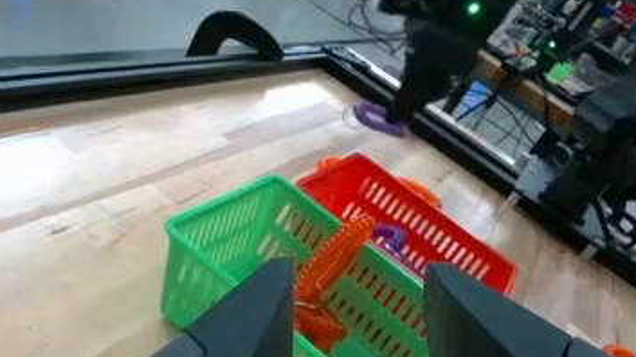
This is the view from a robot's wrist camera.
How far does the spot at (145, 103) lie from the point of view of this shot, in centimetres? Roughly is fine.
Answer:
roughly 49 cm
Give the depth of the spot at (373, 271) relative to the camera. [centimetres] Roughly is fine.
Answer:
roughly 35 cm
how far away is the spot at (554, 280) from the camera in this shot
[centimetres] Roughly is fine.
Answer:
roughly 60 cm
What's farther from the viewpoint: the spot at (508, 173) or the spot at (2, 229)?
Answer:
the spot at (508, 173)
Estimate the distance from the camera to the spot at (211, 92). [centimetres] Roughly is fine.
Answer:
roughly 58 cm
